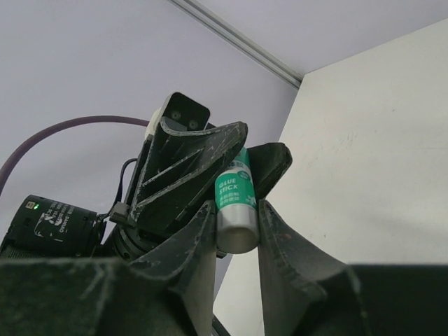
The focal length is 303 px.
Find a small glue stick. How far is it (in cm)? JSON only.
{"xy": [236, 195], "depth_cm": 14.1}
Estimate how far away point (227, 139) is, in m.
0.15
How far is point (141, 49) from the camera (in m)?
0.73
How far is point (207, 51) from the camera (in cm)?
80.2
